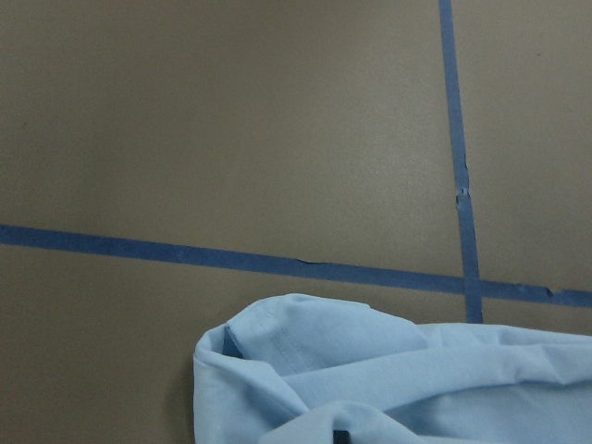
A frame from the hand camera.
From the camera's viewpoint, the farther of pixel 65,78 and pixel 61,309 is pixel 65,78.
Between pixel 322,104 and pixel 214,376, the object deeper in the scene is pixel 322,104.
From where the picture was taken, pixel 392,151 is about 27.3 cm away.
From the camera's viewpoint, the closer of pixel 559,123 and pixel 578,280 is pixel 578,280.
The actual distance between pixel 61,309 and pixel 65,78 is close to 14.1 cm.
